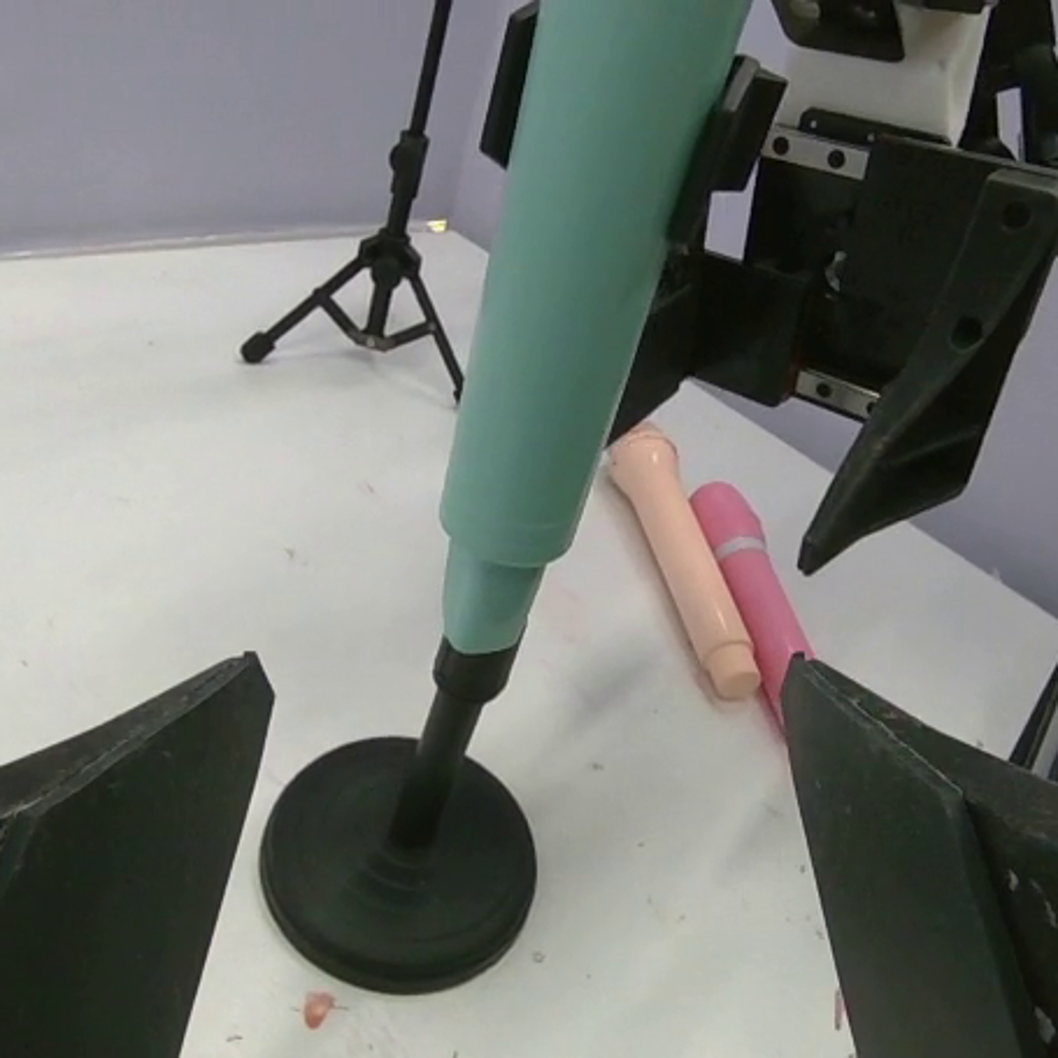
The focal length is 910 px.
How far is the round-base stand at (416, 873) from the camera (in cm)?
35.5
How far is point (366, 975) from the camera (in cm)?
32.2
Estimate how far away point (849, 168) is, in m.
0.286
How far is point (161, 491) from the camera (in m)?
0.494
